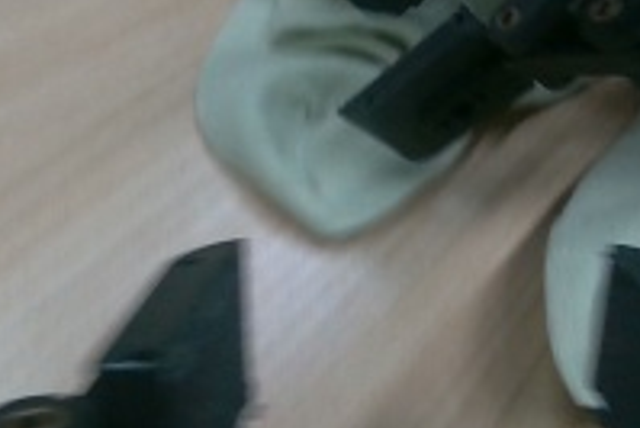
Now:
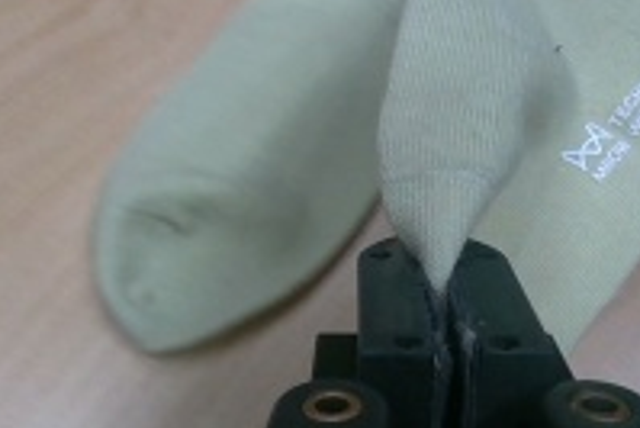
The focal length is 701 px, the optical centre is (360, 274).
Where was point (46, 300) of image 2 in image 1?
[119, 114]
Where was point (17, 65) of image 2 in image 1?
out of view
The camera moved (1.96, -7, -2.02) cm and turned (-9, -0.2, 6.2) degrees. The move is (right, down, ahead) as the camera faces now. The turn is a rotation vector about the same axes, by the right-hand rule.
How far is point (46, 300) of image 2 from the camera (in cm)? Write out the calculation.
Match in image 1: (119, 114)
Lens distortion: small
With the camera's turn undone = (119, 114) rotated by (9, 0.2, -6.2) degrees = (88, 22)
Disparity in y = 22 - 300 = -278 px
Pixels from centre = 22 - 274 = -252 px
Depth = (focal length * move down - pixels from centre * move ahead) / disparity = (701 * (-7) - (-252) * (-2.02)) / (-278) = (-4907 - 509.04) / (-278) = -5416.04 / (-278) = 19.5 cm
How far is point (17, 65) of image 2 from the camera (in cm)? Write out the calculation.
Match in image 1: out of view, so can't triangulate
Depth ≈ 22.7 cm
